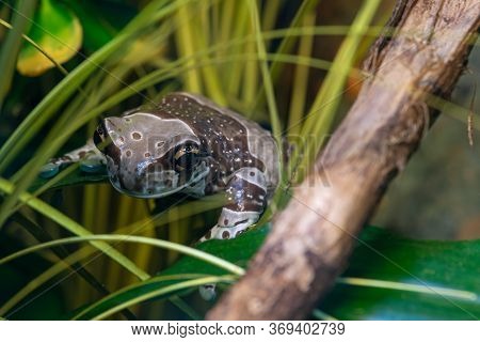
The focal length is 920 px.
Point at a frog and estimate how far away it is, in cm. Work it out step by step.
Pixel: (186, 156)
Edge pixels: (53, 158), (280, 175)
Span in pixels = sqrt((280 - 53)^2 + (175 - 158)^2) = 228 px
True span ≈ 4.9 cm
Depth = focal length * true span / span in pixels = 920 * 4.9 / 228 = 19.8 cm
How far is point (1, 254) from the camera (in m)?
0.171
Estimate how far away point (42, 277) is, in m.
0.170
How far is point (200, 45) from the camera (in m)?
0.212
